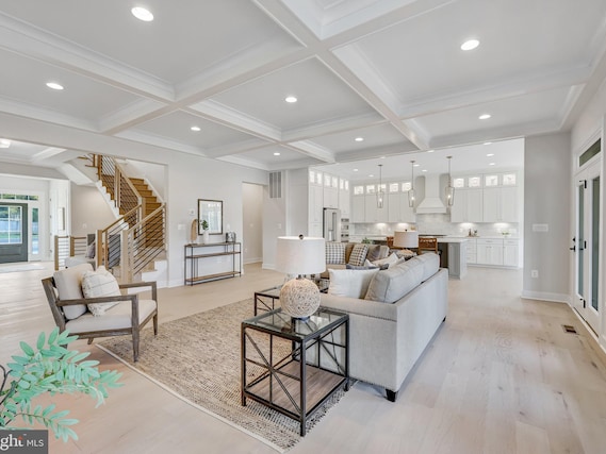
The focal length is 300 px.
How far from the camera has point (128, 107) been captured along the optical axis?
4250mm

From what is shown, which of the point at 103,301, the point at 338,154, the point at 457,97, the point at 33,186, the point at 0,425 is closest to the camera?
the point at 0,425

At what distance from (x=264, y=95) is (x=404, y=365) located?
3.35 meters

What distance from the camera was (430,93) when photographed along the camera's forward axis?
141 inches

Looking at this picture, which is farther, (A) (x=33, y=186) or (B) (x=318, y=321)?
(A) (x=33, y=186)

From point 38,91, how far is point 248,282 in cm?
438

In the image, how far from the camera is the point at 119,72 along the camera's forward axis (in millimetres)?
3143

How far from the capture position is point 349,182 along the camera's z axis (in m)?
10.5

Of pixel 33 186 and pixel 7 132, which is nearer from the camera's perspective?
pixel 7 132

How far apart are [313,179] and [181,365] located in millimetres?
6032

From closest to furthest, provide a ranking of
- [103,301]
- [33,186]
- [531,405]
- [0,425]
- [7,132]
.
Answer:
[0,425], [531,405], [103,301], [7,132], [33,186]

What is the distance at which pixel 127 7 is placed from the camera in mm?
2292

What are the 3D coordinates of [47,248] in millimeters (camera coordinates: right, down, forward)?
(-8278, 691, 10028)

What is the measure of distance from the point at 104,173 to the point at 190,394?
736 cm

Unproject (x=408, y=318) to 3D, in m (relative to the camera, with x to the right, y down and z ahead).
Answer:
(0.83, 0.71, 2.28)

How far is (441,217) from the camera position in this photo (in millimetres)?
9169

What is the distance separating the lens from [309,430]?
1.84 metres

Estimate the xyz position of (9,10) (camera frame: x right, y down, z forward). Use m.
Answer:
(-2.23, -1.66, 2.37)

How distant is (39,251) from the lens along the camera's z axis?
32.7ft

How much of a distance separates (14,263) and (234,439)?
447 inches

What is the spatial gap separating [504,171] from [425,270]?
676cm

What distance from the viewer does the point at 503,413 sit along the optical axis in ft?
6.40

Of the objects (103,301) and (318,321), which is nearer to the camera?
(318,321)
